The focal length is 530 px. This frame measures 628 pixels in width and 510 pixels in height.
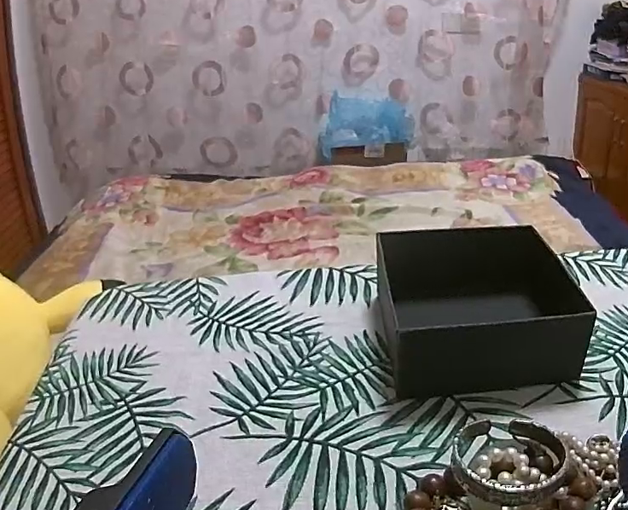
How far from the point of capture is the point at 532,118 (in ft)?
6.96

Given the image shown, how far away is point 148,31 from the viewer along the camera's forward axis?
1963mm

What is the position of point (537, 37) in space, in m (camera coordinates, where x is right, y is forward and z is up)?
(0.919, 1.974, 0.957)

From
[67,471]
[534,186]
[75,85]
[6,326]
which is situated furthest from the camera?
[75,85]

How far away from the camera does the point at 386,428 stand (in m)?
0.30

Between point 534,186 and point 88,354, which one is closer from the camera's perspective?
point 88,354

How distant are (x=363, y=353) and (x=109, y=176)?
2.14 metres

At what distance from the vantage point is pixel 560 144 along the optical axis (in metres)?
2.21

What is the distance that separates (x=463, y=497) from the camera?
23.7 cm

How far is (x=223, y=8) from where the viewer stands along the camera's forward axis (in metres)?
1.94

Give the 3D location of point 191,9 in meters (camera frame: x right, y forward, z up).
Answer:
(-0.529, 1.937, 0.987)

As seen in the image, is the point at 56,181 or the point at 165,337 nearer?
the point at 165,337

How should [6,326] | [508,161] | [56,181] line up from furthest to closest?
[56,181] > [508,161] > [6,326]

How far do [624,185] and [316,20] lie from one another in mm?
1412

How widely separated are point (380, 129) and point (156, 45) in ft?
3.29

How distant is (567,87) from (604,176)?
1.514 ft

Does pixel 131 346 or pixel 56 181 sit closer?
pixel 131 346

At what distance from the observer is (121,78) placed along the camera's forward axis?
2.04 meters

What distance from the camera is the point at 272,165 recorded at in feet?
7.37

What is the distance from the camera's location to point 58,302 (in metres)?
0.73

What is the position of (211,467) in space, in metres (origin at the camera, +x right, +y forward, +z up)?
(-0.063, 0.285, -0.121)

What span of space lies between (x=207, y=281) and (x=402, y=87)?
185.9 centimetres

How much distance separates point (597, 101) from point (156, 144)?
6.238ft
